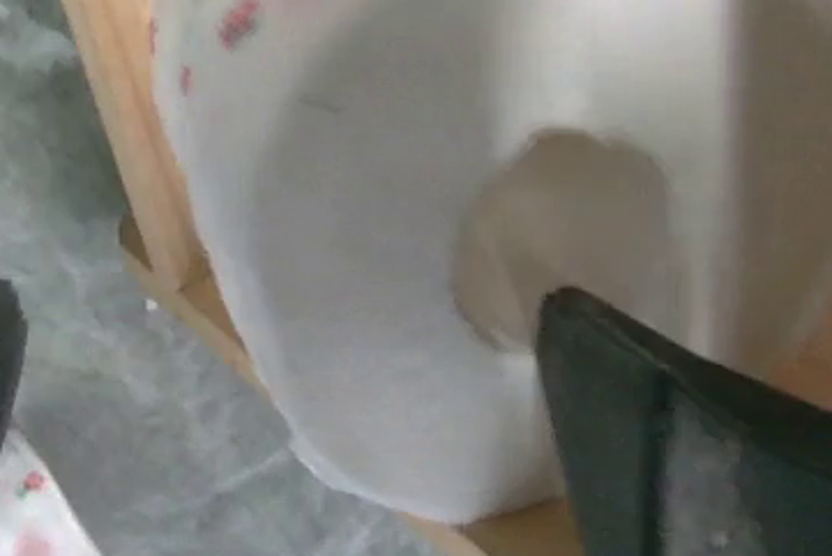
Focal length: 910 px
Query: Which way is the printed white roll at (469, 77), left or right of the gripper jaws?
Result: right
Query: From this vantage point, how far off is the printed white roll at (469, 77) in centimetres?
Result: 13.3cm
